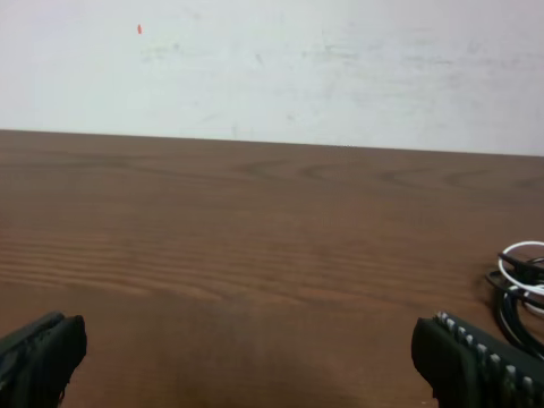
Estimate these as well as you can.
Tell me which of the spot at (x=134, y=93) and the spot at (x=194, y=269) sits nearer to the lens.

The spot at (x=194, y=269).

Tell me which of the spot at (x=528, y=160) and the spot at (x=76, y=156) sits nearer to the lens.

The spot at (x=76, y=156).

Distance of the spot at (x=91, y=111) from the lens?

Approx. 59.5 cm.

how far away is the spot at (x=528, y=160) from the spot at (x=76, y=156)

Approx. 71.5 cm.

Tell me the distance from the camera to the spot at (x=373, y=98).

Approx. 58.2 cm.

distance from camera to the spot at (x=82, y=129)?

Approx. 61.1 cm.

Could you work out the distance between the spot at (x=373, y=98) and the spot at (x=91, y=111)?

Approx. 45.8 cm.

